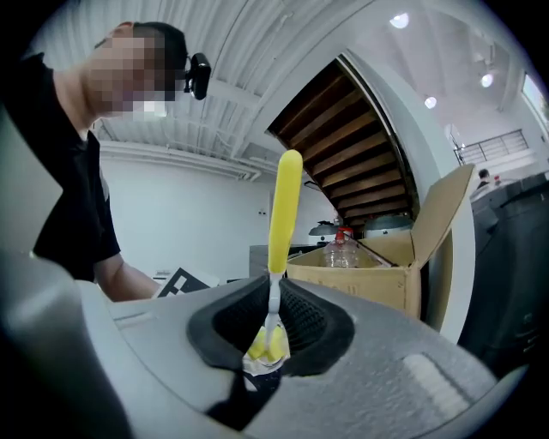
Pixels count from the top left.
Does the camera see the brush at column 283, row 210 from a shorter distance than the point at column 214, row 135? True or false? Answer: true
